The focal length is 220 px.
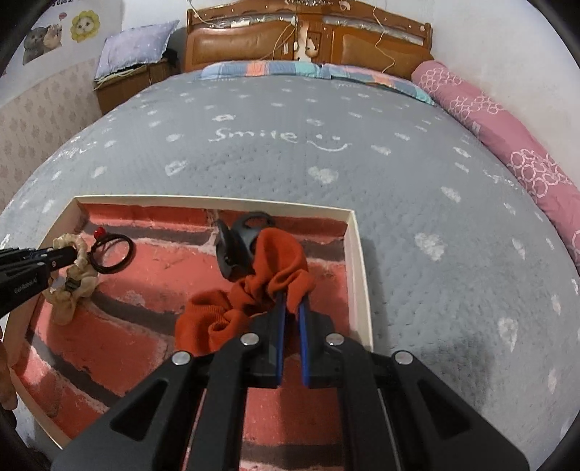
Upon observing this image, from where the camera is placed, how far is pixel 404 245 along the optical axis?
8.03 inches

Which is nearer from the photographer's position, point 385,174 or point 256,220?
point 256,220

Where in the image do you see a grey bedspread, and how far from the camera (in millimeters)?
(362, 163), 309 millimeters

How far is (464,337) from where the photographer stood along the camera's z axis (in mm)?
136

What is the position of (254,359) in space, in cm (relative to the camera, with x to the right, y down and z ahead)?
(-1.2, 4.1, 6.7)

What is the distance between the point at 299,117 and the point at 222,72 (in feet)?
2.680

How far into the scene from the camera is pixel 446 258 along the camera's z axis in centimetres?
19.4

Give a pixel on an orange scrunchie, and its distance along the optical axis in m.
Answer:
[278, 261], 0.123 m

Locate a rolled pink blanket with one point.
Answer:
(508, 144)

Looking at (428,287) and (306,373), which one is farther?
(428,287)

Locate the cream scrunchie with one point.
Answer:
(69,304)

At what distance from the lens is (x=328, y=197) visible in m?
0.245

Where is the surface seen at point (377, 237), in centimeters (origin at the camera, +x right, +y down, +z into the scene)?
(8.6, 0.0, 21.0)

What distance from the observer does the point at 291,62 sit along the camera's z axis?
89.7 cm

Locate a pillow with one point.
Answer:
[134,54]

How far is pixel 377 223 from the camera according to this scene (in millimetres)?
223

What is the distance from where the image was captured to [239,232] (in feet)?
0.469

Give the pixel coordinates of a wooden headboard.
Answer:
(307, 40)

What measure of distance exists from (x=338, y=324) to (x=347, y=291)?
2.8 cm

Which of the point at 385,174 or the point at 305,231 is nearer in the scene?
the point at 305,231

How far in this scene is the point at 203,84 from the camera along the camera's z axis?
0.770 metres

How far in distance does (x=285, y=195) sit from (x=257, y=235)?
0.376 feet
